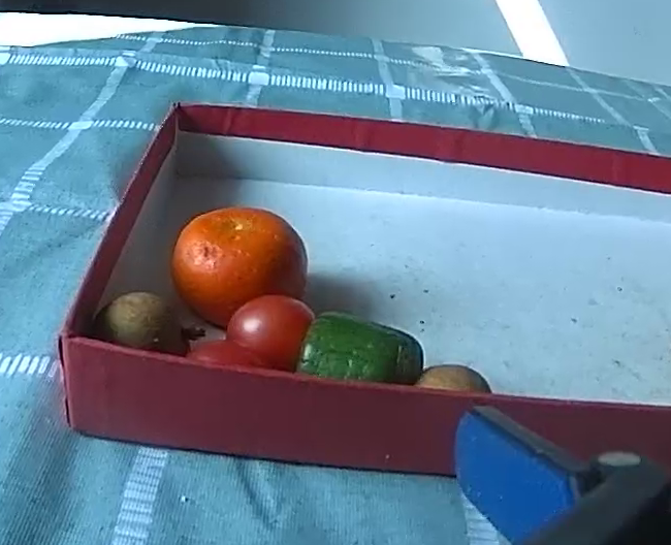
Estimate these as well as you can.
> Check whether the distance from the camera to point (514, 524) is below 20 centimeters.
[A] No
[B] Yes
B
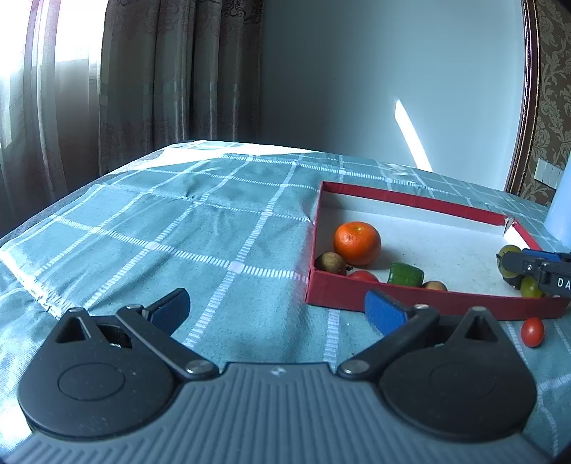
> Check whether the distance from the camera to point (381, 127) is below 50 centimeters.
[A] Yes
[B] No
B
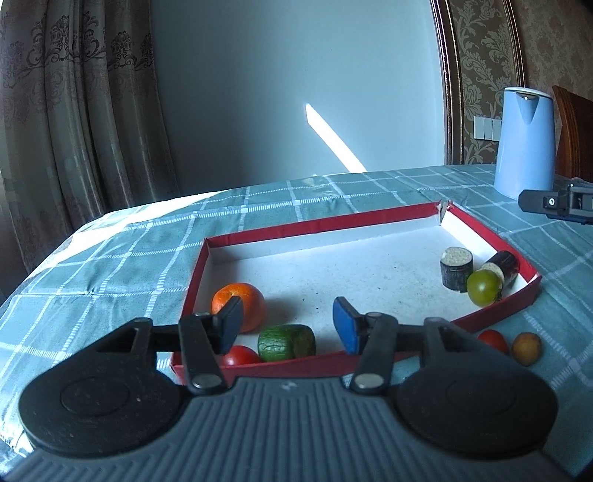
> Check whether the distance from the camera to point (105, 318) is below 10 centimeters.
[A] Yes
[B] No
B
